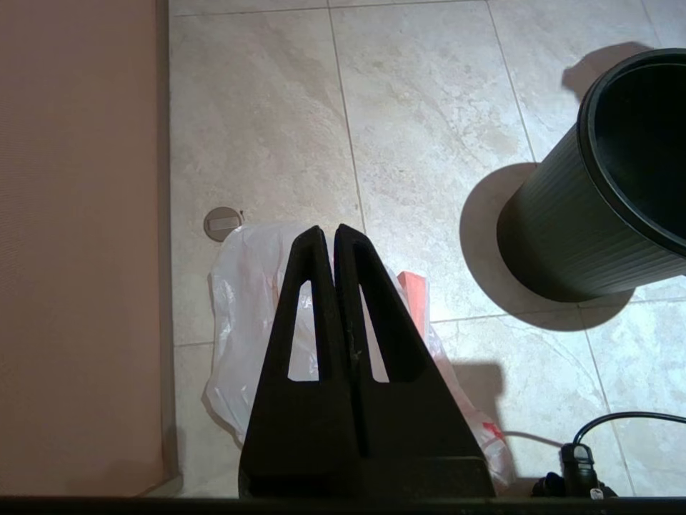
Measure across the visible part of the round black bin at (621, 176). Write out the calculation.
Physical size ≈ 27.0 cm
Endpoints: (621, 62), (621, 290)
Size in the image = 290 − 62 = 228 px
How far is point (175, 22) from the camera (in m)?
0.894
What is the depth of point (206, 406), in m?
0.635
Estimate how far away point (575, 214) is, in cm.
51.9
